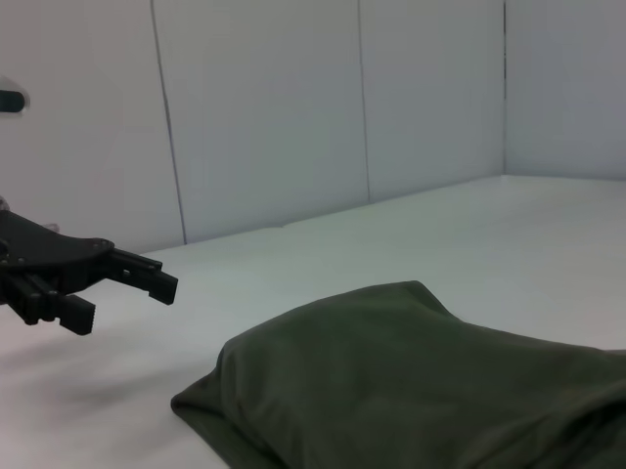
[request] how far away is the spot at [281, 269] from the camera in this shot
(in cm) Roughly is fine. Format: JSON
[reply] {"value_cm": 74}
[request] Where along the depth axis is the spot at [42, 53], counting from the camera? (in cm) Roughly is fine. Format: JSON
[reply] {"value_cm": 81}
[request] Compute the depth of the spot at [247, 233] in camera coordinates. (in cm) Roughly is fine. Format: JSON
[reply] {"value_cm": 98}
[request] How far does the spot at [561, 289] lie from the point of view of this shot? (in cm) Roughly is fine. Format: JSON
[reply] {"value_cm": 57}
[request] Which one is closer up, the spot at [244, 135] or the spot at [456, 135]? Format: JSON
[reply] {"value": "spot at [244, 135]"}
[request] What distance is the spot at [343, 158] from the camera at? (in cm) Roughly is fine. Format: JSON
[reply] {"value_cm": 111}
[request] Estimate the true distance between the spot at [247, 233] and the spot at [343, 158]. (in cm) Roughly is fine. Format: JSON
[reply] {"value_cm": 26}
